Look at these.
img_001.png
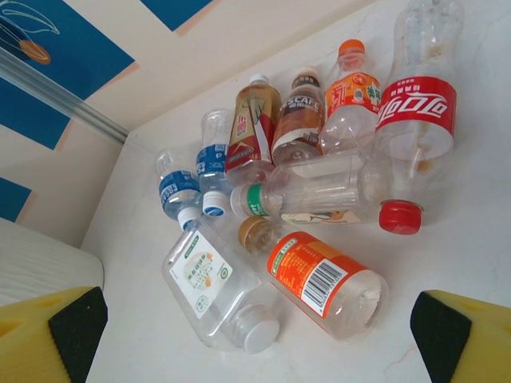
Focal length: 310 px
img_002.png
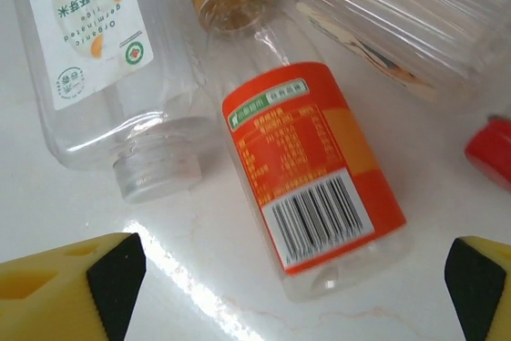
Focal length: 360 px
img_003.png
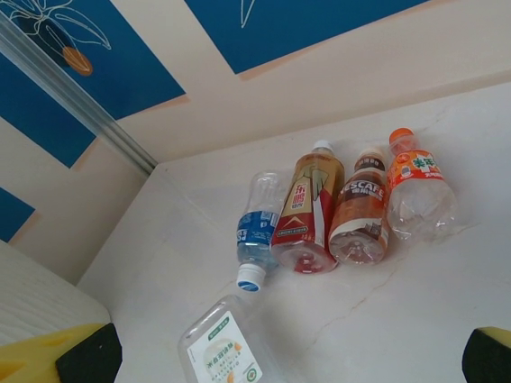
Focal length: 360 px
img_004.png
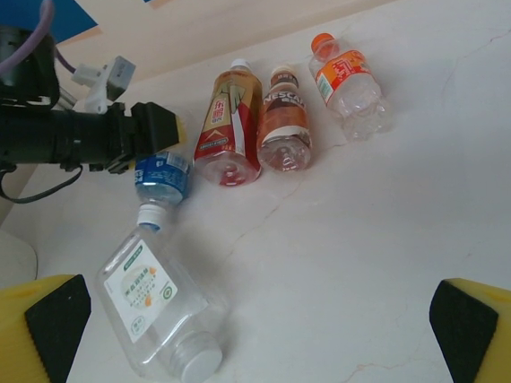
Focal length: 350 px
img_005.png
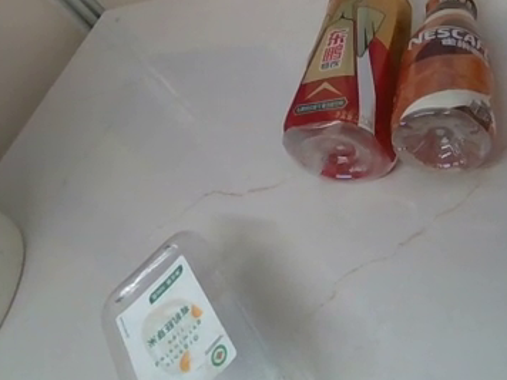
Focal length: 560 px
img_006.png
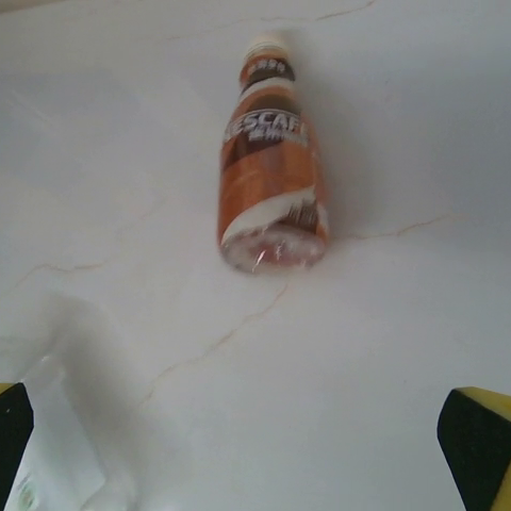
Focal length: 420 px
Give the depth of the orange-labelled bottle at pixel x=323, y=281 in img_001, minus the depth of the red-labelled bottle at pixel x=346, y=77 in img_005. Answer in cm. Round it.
-12

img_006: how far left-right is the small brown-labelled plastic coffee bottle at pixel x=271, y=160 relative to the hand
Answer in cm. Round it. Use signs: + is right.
2

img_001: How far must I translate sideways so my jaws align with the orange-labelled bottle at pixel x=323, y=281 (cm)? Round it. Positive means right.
5

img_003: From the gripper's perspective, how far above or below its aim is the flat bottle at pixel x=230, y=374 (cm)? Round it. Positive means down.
20

